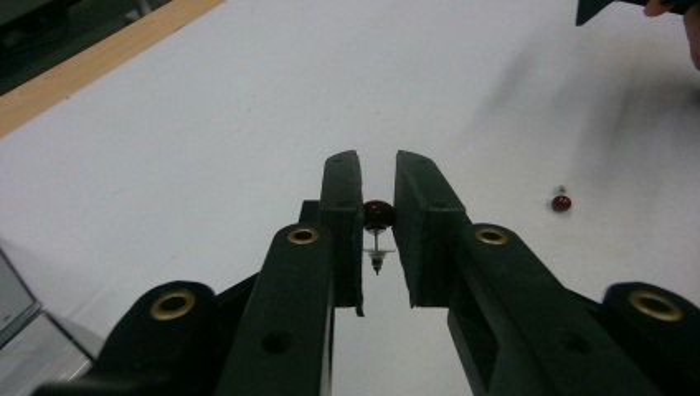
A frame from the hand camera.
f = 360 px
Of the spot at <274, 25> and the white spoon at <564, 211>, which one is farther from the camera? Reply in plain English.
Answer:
I can't spot any white spoon.
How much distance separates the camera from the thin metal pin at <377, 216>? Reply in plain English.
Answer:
Seen from the camera, the thin metal pin at <377, 216> lies at a depth of 10.5 cm.
